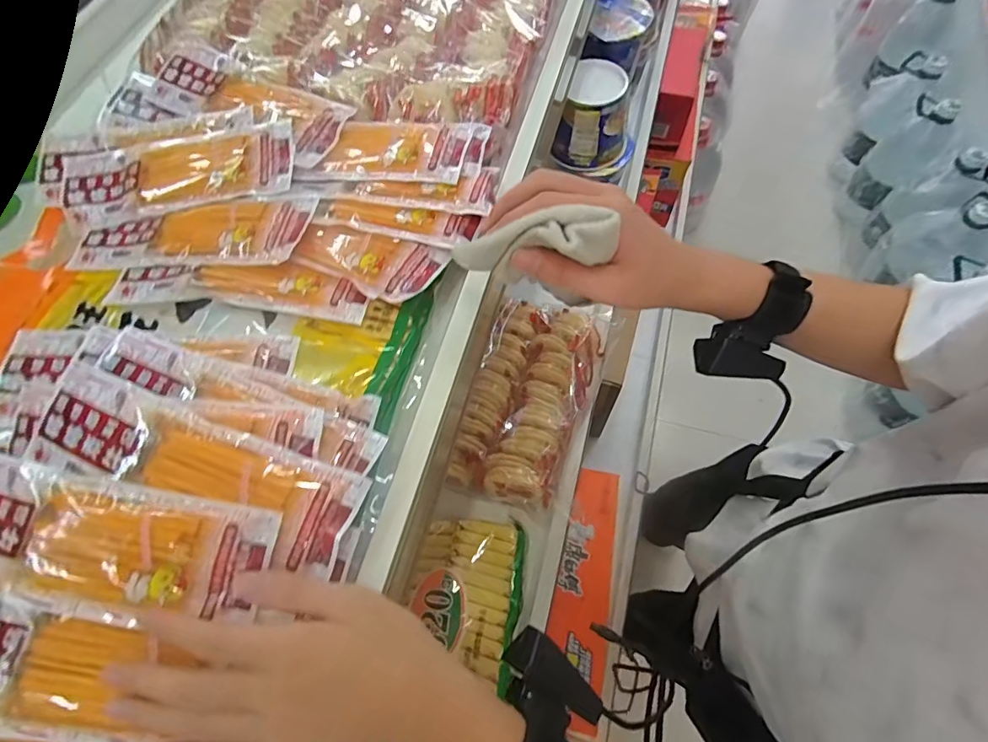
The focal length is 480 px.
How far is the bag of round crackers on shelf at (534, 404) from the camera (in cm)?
64.4
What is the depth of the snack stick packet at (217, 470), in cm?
32.2
